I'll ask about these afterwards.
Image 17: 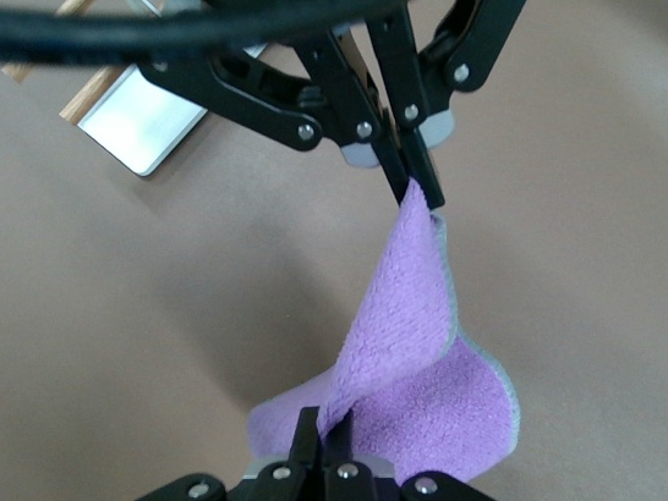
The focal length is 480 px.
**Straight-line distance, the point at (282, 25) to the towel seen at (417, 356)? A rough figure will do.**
101 millimetres.

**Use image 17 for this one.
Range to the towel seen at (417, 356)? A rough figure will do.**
147 millimetres.

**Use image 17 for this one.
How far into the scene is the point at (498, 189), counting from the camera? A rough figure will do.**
450 millimetres.

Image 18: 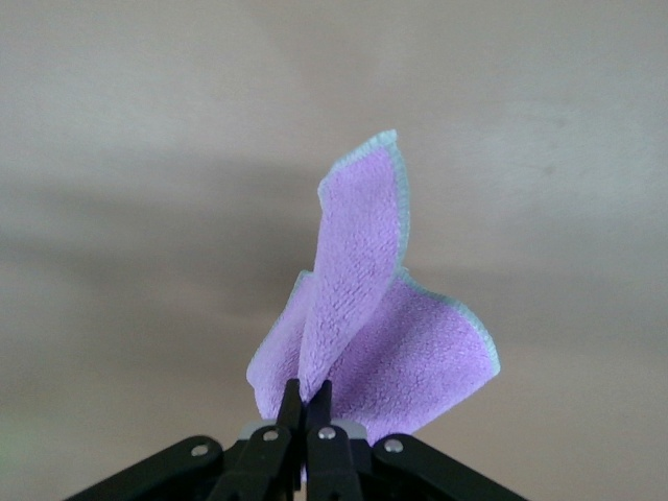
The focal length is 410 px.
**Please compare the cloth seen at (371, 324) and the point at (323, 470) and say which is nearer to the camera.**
The point at (323, 470).

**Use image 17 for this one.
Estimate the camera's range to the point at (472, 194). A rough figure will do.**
452 millimetres.

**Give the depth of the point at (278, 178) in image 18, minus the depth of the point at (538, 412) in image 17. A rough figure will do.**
65 millimetres.

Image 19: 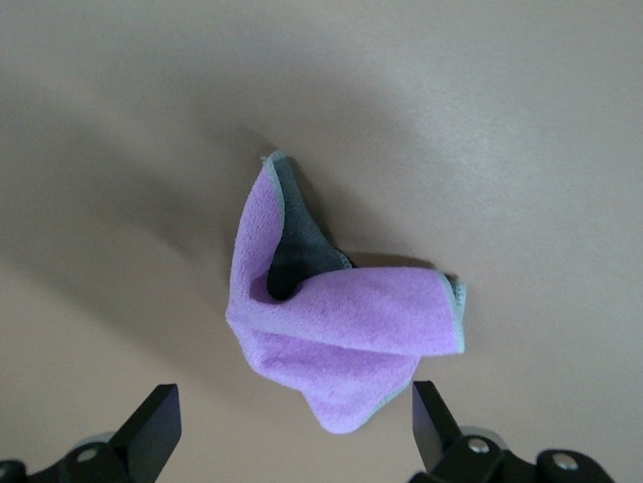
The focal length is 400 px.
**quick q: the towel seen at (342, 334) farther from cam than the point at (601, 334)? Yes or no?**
No.

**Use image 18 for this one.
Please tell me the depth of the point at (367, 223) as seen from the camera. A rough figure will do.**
169 millimetres.

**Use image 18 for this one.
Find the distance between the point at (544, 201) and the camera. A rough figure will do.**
418 millimetres.

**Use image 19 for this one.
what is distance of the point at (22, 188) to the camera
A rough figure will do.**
275 millimetres.

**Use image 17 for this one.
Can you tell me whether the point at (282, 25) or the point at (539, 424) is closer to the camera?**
The point at (282, 25).

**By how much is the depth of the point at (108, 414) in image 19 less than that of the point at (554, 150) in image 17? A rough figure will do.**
123 millimetres.

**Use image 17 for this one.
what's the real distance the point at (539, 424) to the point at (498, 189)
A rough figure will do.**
218 millimetres.

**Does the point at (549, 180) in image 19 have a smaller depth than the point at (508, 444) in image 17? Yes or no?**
No.

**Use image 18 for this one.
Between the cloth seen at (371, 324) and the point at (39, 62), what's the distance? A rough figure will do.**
558 millimetres.

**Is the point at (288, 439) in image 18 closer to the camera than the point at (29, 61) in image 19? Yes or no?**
Yes.

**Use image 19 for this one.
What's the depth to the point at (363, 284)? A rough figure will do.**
231 millimetres.

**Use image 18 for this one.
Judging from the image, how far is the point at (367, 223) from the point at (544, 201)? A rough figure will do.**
324 millimetres.

